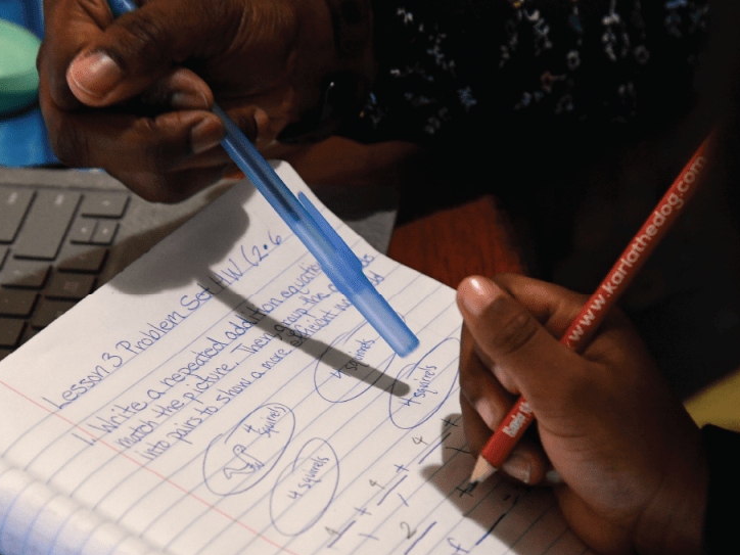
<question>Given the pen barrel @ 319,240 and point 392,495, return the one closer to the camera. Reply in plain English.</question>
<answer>Point 392,495, I think.</answer>
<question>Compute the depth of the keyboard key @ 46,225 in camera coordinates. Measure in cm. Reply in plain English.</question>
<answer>It's 43.3 cm away.</answer>
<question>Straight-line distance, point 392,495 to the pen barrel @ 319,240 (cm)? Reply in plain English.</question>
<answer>My estimate is 10.7 cm.</answer>
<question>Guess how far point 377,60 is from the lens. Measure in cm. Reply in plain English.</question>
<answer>It's about 49.8 cm away.</answer>
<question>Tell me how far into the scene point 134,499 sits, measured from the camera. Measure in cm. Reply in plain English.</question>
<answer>Looks like 31.8 cm.</answer>
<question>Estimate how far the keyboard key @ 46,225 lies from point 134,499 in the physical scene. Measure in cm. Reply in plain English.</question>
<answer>They're about 15.9 cm apart.</answer>
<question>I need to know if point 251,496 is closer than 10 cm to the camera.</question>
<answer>No.</answer>
